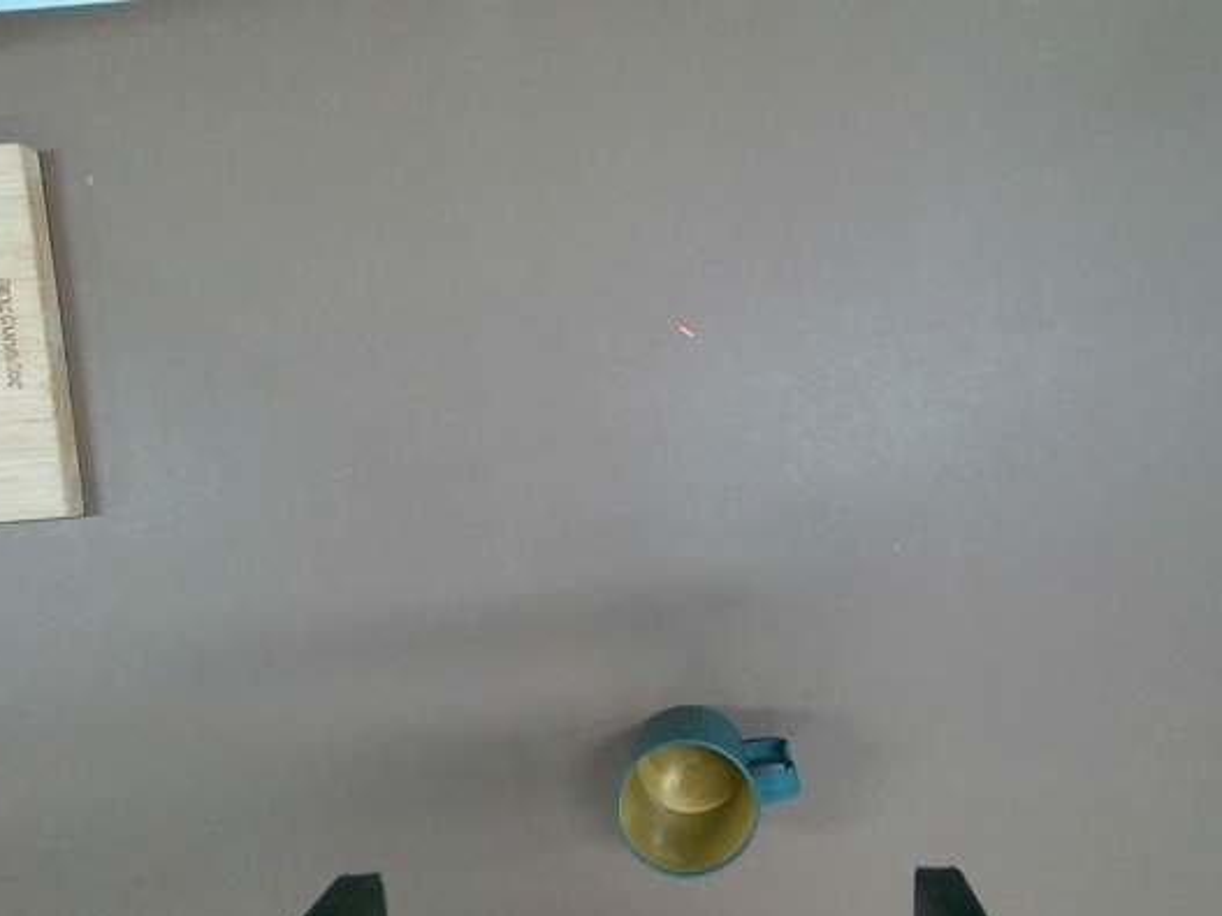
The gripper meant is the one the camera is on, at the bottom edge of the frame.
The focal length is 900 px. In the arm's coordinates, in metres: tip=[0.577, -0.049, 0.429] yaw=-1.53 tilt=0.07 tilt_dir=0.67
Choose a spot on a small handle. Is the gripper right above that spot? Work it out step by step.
Small handle: pixel (768, 759)
Going straight down, the gripper lands at: (715, 610)
Gap right in the picture ≈ 0.033 m
Gap up in the picture ≈ -0.093 m
Picture right, in the arm's axes = (cos(yaw), sin(yaw)) = (cos(-1.53), sin(-1.53)) = (0.041, -0.999)
Picture up, in the arm's axes = (-sin(yaw), cos(yaw)) = (0.999, 0.041)
Move = gap right * picture right + gap up * picture up = 0.033 * (0.041, -0.999) + (-0.093) * (0.999, 0.041) = (-0.092, -0.037) m
Goal = tip + move = (0.577, -0.049) + (-0.092, -0.037) = (0.485, -0.086) m
Length of the move = sqrt((-0.092)^2 + (-0.037)^2) = 0.099 m
Lined up (within 0.02 m)? 0.099 >= 0.02, so no
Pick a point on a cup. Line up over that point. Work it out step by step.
Cup: pixel (696, 787)
Going straight down, the gripper lands at: (715, 610)
Gap right in the picture ≈ -0.014 m
Gap up in the picture ≈ -0.119 m
Picture right, in the arm's axes = (cos(yaw), sin(yaw)) = (cos(-1.53), sin(-1.53)) = (0.041, -0.999)
Picture up, in the arm's axes = (-sin(yaw), cos(yaw)) = (0.999, 0.041)
Move = gap right * picture right + gap up * picture up = -0.014 * (0.041, -0.999) + (-0.119) * (0.999, 0.041) = (-0.119, 0.009) m
Goal = tip + move = (0.577, -0.049) + (-0.119, 0.009) = (0.458, -0.040) m
Length of the move = sqrt((-0.119)^2 + 0.009^2) = 0.119 m
Already lined up (within 0.02 m)? 0.119 >= 0.02, so no
